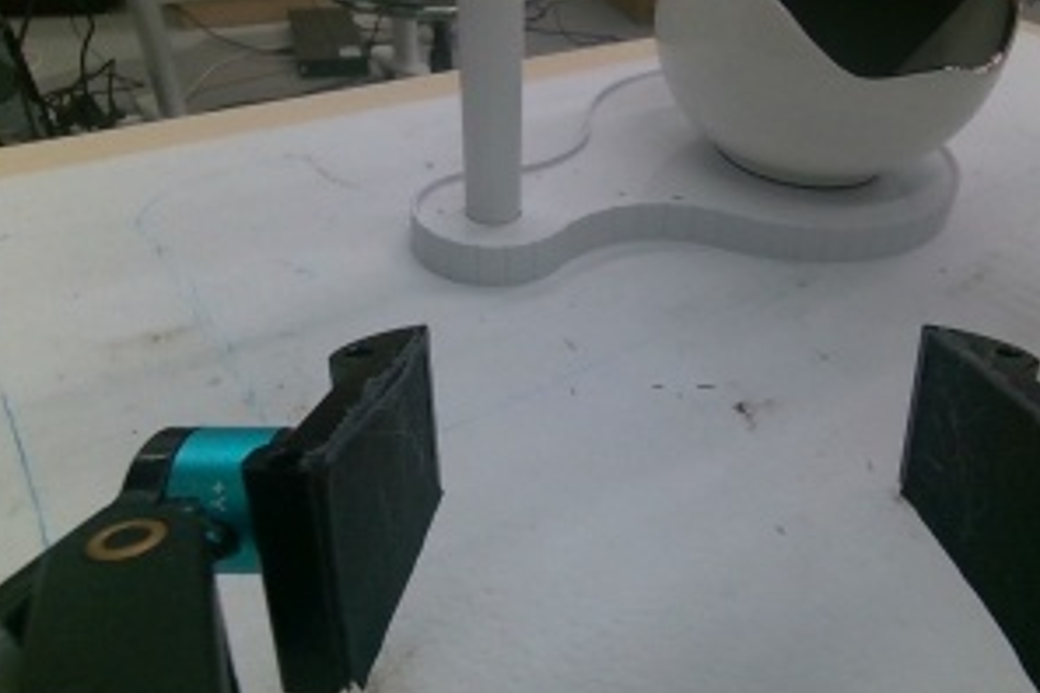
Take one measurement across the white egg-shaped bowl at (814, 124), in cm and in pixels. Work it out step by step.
Physical size: about 12.1 cm
Edges: (660, 58), (991, 87)
Size in pixels = sqrt((991 - 660)^2 + (87 - 58)^2) = 332 px
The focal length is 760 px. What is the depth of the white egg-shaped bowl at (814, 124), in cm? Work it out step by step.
Distance from the camera = focal length * physical size / size in pixels = 760 * 12.1 / 332 = 27.7 cm
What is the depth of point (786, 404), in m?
0.231
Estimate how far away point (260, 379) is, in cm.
22.0
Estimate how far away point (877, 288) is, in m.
0.285
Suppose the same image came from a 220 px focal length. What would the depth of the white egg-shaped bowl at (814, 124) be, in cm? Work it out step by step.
Distance from the camera = focal length * physical size / size in pixels = 220 * 12.1 / 332 = 8.0 cm
